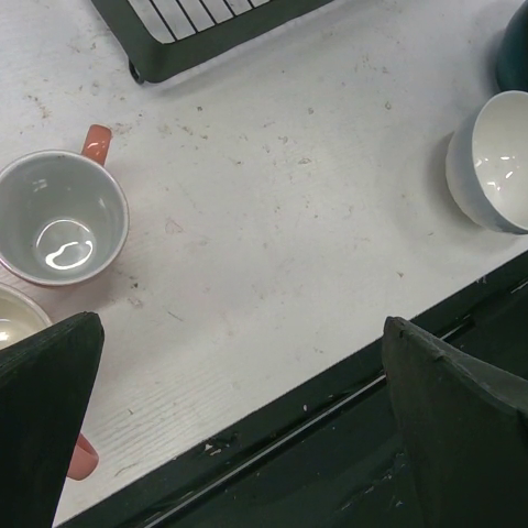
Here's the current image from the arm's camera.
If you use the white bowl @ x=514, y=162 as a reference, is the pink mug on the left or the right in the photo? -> left
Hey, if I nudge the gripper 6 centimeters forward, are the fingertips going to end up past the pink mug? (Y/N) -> N
